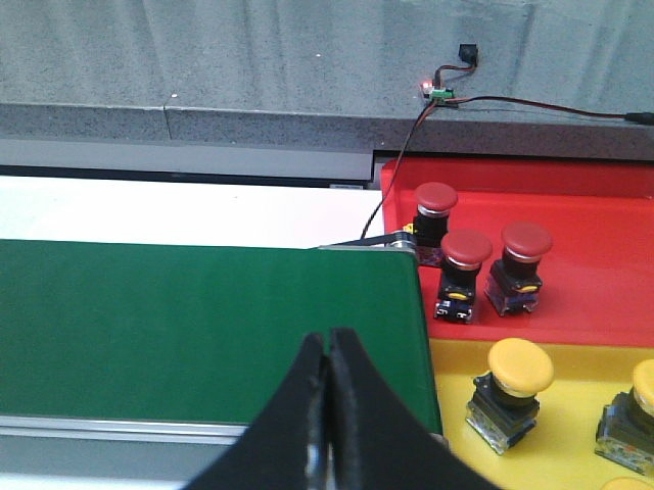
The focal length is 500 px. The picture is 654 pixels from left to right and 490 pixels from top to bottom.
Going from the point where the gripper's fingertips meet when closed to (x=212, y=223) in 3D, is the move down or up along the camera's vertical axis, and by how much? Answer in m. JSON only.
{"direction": "up", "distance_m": 0.043}

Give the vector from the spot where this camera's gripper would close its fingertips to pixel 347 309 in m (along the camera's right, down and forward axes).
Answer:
(0.014, 0.021, 0.230)

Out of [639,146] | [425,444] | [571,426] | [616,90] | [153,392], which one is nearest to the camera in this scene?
[425,444]

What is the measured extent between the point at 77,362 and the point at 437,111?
39.6 cm

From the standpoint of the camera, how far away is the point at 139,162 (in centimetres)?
58.3

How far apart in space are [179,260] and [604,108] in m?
0.46

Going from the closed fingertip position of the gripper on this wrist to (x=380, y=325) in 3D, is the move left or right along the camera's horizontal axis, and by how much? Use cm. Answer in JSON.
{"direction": "right", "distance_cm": 3.5}

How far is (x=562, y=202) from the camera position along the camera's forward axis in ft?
1.83

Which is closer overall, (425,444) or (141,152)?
(425,444)

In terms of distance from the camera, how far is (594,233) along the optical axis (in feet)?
1.69

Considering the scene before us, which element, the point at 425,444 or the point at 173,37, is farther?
the point at 173,37

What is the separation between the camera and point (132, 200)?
55.8cm

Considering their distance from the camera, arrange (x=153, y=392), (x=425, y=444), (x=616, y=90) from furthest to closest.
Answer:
(x=616, y=90) > (x=153, y=392) > (x=425, y=444)

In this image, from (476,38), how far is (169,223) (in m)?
0.48

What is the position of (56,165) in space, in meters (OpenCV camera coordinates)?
(-0.311, -0.079, 0.592)

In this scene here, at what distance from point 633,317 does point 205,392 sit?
0.36 meters

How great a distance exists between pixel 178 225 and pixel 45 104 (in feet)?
0.60

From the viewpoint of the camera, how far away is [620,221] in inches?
20.90

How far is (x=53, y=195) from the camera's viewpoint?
56.5 centimetres

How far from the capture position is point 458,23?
744mm

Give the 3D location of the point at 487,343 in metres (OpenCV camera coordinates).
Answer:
(0.121, 0.081, 0.374)

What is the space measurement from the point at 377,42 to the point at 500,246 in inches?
13.36

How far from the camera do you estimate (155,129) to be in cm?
53.4

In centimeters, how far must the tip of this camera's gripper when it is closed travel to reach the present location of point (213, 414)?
19.5

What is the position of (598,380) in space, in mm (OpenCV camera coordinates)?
(206, 110, 380)

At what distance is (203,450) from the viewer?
0.969 ft

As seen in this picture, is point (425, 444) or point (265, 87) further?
point (265, 87)
